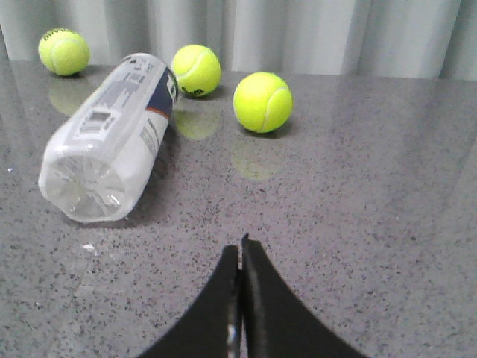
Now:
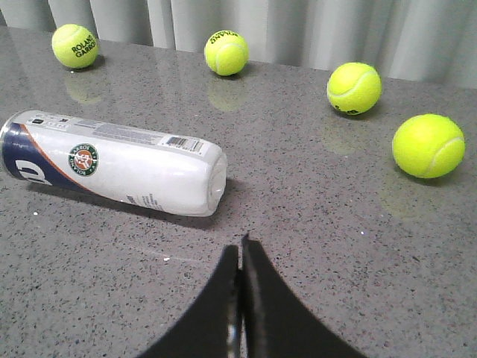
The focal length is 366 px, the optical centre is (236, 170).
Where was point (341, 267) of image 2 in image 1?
[194, 206]
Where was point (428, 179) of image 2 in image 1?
[269, 133]
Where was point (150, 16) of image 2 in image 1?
out of view
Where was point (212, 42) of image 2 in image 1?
[45, 38]
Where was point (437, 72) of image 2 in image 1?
[270, 63]
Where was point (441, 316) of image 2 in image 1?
[287, 225]
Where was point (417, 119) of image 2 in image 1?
[248, 78]
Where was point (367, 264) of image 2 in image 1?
[218, 200]
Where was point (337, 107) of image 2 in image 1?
[183, 88]
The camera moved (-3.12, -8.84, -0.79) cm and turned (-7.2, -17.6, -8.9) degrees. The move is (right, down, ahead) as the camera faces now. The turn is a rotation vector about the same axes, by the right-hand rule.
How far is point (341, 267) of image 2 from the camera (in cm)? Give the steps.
In image 1: (194, 206)
Lens distortion: small
Corrected for the turn = (194, 206) rotated by (7.2, 17.6, 8.9) degrees = (306, 162)
Parallax in y = 162 - 267 = -105 px
Pixels from centre = 162 - 170 = -8 px
Depth = (focal length * move down - pixels from centre * move ahead) / parallax = (366 * (-8.84) - (-8) * (-0.79)) / (-105) = (-3235.44 - 6.32) / (-105) = -3241.76 / (-105) = 30.9 cm
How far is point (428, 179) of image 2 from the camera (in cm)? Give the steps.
In image 1: (269, 133)
Lens distortion: small
Corrected for the turn = (269, 133) rotated by (7.2, 17.6, 8.9) degrees = (401, 96)
Parallax in y = 96 - 179 = -83 px
Pixels from centre = 96 - 170 = -74 px
Depth = (focal length * move down - pixels from centre * move ahead) / parallax = (366 * (-8.84) - (-74) * (-0.79)) / (-83) = (-3235.44 - 58.46) / (-83) = -3293.9 / (-83) = 39.7 cm
